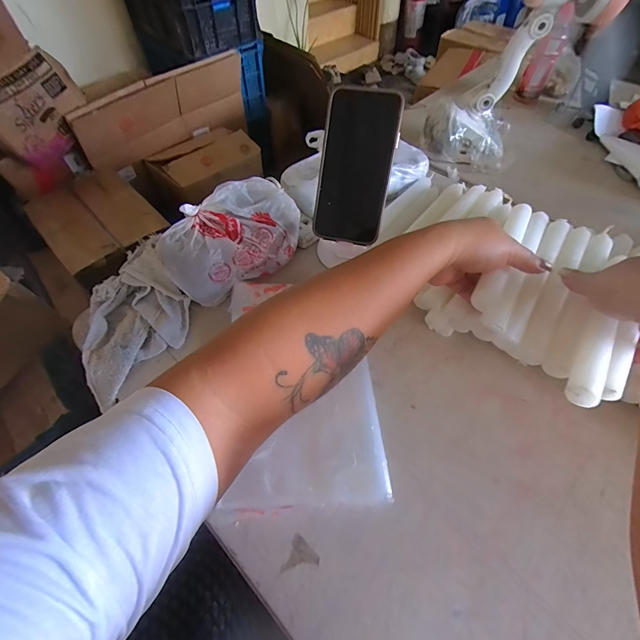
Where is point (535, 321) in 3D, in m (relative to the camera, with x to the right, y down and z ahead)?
(0.207, 0.001, 0.315)

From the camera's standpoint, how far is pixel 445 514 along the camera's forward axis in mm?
293

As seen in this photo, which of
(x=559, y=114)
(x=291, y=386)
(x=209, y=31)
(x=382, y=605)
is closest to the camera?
(x=291, y=386)

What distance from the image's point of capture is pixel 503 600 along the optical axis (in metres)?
0.26

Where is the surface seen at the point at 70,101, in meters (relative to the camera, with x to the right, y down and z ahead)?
(-0.911, -0.799, 1.198)

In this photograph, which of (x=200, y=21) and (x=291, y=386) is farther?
(x=200, y=21)

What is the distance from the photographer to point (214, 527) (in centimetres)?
29.2

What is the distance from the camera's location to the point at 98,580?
0.14m

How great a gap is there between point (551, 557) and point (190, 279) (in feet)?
1.45

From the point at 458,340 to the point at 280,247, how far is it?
25.2 centimetres

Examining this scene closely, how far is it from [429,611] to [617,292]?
29.1 centimetres

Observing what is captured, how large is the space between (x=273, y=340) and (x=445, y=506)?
0.747 ft

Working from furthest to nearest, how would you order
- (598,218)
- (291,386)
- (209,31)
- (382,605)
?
(209,31)
(598,218)
(382,605)
(291,386)

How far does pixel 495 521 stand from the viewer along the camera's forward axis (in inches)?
11.37

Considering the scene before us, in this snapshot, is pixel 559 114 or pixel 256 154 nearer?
pixel 559 114

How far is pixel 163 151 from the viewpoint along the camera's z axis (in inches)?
57.02

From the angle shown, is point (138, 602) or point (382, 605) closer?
point (138, 602)

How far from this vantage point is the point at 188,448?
0.18 meters

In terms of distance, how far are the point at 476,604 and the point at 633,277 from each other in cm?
28.1

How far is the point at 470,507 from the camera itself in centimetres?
29.6

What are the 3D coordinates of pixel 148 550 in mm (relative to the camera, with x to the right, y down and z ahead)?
(-82, 110, 156)

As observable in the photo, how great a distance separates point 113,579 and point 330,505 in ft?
0.62

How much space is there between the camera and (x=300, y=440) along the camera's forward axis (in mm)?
317
